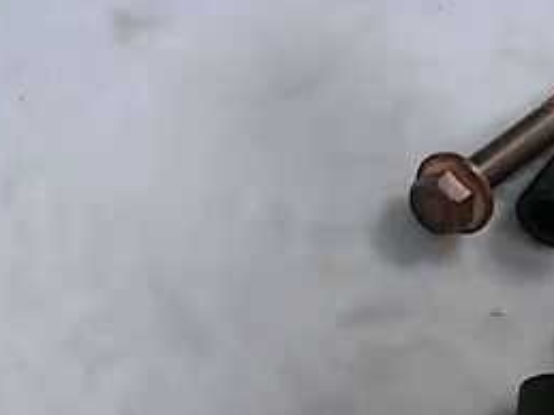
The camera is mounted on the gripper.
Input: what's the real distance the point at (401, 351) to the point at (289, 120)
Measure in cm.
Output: about 6.8 centimeters
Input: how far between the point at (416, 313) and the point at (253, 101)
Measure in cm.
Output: about 7.0 centimeters
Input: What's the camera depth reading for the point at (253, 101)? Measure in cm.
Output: about 25.2 centimeters
